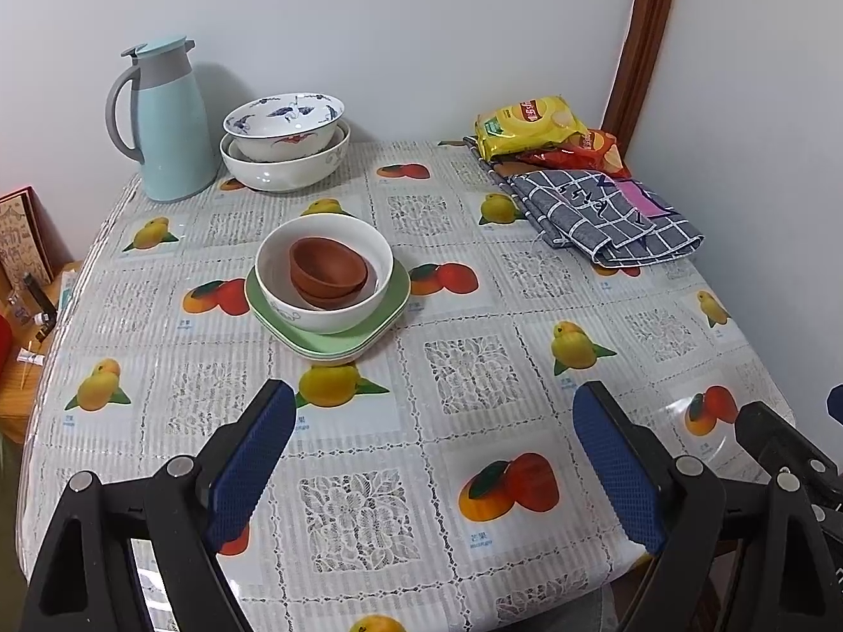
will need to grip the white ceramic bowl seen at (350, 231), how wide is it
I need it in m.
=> about 0.121 m
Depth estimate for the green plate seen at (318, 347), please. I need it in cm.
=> about 33.6 cm
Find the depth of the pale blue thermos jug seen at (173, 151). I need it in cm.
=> about 44.8 cm
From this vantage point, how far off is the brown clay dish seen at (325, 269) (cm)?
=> about 36.1 cm
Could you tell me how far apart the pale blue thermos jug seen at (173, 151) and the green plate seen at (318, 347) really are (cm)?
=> about 38.1 cm
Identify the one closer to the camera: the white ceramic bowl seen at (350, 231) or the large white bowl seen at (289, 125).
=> the white ceramic bowl
